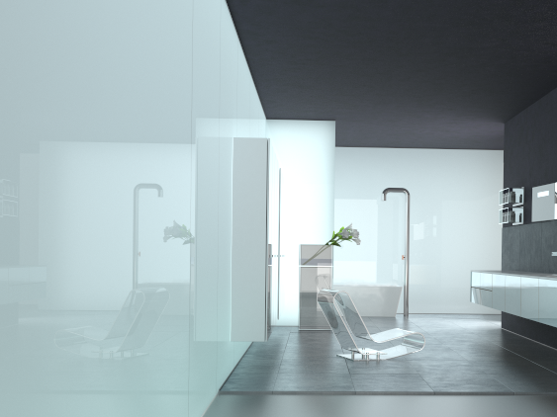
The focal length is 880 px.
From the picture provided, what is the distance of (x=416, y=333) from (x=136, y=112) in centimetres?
738

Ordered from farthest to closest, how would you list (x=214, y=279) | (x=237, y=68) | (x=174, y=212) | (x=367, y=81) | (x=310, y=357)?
(x=367, y=81)
(x=310, y=357)
(x=237, y=68)
(x=214, y=279)
(x=174, y=212)

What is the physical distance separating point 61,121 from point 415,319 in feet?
50.3

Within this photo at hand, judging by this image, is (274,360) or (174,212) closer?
(174,212)

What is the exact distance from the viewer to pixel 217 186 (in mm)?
8151

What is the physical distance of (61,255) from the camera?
3.17m

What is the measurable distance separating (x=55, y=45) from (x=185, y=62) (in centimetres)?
306

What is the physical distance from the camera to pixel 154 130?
4.99 metres

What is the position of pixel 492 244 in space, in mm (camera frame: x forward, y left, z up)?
(19701, -4879, -817)

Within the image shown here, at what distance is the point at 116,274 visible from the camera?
159 inches

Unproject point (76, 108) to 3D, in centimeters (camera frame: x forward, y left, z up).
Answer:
(338, 74, 37)

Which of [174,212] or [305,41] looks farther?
[305,41]

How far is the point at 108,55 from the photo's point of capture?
3885 mm

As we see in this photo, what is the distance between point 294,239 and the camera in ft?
52.7

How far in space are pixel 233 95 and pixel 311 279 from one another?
6.06 m

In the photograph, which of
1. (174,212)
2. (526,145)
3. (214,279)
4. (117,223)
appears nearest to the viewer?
(117,223)

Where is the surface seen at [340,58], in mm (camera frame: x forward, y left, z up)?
(11159, -792, 1881)

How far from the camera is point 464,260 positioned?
64.6ft

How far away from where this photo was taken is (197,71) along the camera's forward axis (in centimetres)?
675

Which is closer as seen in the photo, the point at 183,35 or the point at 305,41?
the point at 183,35

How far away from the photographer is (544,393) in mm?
8233

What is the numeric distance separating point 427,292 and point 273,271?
9524mm

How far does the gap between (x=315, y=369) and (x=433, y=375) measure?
4.54 ft
